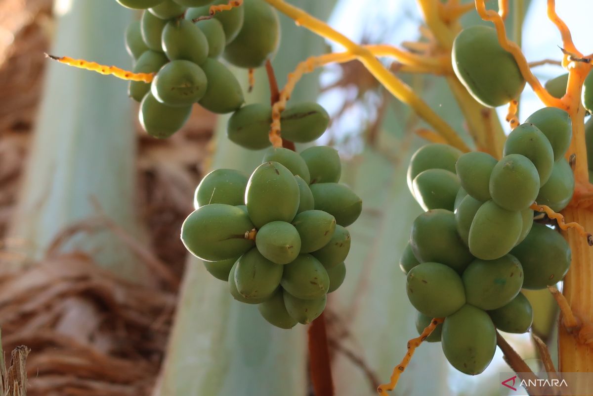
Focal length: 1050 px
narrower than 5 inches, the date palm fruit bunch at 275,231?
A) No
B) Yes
B

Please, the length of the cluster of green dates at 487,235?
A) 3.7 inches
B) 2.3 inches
A

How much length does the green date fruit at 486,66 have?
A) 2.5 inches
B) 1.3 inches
B

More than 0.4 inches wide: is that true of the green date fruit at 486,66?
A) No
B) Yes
B

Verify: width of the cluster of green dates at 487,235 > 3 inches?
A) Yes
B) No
B

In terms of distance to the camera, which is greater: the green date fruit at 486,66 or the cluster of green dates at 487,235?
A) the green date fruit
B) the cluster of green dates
A

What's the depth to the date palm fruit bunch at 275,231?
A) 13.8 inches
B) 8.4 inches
A

